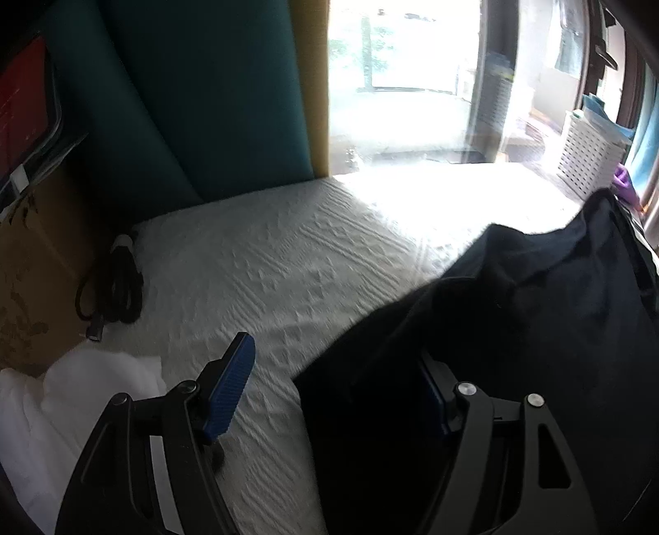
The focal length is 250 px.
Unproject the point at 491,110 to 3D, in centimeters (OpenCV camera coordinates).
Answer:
(27.5, -27.1, 28.9)

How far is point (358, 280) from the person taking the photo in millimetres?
170

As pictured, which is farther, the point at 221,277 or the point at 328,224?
the point at 328,224

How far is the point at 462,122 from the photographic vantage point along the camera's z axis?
0.320 meters

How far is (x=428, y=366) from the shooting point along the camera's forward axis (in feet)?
0.298

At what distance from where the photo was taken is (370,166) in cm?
28.5

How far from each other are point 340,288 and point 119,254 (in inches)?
7.47

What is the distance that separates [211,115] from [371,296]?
0.188 m

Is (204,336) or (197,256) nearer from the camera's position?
(204,336)

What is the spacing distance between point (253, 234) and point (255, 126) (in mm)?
94

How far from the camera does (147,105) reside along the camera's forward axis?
12.9 cm

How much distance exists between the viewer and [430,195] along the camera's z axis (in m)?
0.229

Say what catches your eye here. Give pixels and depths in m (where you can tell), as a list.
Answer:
- white textured cover (288, 264): 0.182 m
- white basket (589, 152)
- black garment (515, 350)
- coiled black cable (111, 288)

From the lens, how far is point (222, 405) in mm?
74

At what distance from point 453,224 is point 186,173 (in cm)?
25.5

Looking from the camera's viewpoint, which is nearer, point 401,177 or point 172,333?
point 172,333

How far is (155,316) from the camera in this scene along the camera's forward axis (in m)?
0.154

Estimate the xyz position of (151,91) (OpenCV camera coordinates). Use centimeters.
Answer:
(-13.6, -14.0, 12.0)
